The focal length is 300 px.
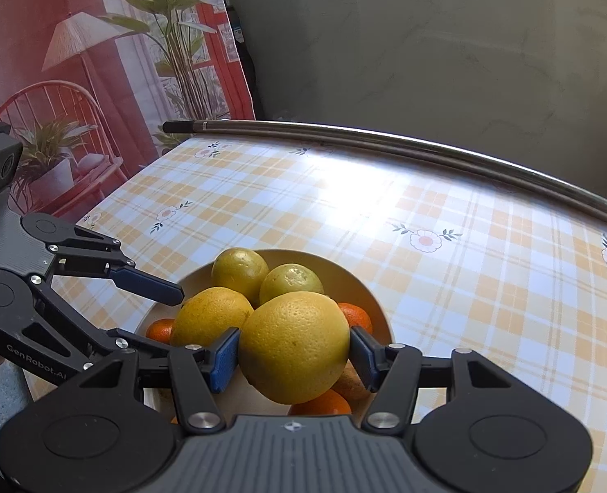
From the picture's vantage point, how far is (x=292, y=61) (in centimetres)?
140.3

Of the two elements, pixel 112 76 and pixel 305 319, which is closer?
pixel 305 319

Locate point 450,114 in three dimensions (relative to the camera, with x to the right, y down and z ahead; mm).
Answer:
(657, -592, 1160)

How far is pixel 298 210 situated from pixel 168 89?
74.6 centimetres

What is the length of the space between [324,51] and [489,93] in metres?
0.797

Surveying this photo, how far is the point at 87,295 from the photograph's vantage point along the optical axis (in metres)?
0.295

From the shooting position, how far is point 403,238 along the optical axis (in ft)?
0.922

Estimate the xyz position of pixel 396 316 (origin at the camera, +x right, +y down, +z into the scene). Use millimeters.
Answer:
(71, 53, 223)

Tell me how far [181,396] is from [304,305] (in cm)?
7.1

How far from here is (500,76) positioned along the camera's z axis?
90.1 centimetres

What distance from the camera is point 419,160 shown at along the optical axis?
14.95 inches

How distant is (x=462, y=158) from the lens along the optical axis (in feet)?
1.114

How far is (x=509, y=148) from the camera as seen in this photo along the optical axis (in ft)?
3.544

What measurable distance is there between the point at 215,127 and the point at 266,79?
4.040ft

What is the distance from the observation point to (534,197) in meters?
0.294

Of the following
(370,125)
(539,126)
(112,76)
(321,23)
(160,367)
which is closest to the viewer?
(160,367)

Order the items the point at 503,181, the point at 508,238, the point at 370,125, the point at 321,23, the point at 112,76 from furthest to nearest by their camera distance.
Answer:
the point at 370,125 → the point at 321,23 → the point at 112,76 → the point at 503,181 → the point at 508,238

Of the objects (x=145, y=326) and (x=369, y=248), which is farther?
(x=369, y=248)

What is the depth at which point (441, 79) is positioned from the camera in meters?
1.075

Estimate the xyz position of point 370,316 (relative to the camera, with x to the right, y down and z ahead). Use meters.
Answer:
(0.045, 0.047, 0.200)

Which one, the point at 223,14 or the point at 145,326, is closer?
the point at 145,326

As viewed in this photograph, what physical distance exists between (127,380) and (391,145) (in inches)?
15.84

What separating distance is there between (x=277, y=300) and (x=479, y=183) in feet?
1.047
